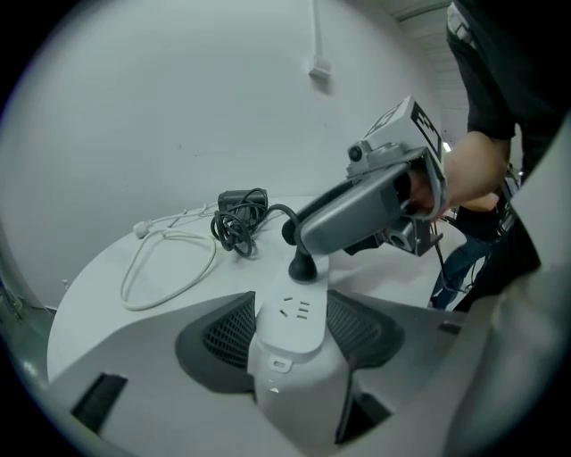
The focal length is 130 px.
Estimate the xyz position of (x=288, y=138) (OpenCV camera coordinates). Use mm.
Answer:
(6, -353, 477)

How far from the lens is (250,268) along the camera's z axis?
0.183 meters

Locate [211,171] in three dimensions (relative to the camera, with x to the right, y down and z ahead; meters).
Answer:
(-0.274, -0.201, 0.427)

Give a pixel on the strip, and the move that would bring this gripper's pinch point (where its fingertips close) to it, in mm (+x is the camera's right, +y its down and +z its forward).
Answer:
[290,330], offset (-6, 24, -23)

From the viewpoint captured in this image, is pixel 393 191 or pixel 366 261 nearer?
pixel 393 191

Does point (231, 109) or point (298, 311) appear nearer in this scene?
point (298, 311)

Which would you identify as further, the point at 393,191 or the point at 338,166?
the point at 338,166

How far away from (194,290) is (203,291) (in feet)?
0.042

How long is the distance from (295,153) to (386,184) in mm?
518

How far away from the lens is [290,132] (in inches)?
18.44

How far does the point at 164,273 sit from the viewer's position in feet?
0.509

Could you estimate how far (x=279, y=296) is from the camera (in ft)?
0.347

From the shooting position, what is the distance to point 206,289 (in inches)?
5.67

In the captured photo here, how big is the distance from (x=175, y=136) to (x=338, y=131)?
671 millimetres

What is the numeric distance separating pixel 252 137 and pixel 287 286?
0.513 m

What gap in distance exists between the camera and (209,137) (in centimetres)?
37.6

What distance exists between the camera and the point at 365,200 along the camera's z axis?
7.9 centimetres

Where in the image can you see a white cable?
(211, 253)

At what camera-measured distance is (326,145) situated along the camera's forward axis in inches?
21.41
